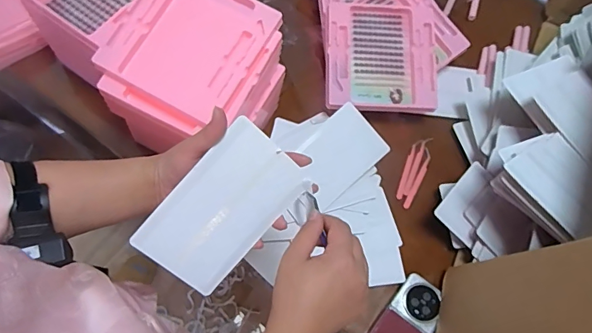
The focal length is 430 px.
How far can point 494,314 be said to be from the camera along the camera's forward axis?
581 millimetres

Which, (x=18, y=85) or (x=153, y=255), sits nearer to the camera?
(x=153, y=255)

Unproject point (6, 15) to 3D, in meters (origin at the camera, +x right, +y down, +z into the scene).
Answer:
(-0.553, -0.288, 0.782)

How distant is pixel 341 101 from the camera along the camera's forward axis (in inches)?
29.94

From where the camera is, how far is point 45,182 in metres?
0.409

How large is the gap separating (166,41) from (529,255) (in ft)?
1.762

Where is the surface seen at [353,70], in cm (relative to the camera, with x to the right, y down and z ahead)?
(9.8, -16.7, 78.8)

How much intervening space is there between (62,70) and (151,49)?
13.92 inches

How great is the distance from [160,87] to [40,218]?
0.797ft

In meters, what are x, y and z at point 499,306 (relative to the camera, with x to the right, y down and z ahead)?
(0.260, 0.183, 0.576)

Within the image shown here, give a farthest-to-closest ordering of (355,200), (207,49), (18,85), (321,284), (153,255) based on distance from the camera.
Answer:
(18,85)
(355,200)
(207,49)
(153,255)
(321,284)

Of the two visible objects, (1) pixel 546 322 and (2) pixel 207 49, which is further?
(2) pixel 207 49

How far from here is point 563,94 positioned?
0.699 m

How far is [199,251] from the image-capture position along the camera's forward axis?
453mm

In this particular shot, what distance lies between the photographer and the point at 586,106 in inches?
26.99

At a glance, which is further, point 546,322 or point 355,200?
point 355,200

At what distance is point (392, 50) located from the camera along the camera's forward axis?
811 mm

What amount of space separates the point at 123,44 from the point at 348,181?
0.416 metres

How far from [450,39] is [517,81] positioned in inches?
6.37

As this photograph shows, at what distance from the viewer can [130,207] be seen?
17.67 inches

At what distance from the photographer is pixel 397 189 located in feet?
2.563

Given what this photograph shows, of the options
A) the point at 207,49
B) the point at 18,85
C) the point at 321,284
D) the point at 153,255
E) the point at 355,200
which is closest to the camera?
the point at 321,284

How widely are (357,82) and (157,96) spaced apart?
37.2cm
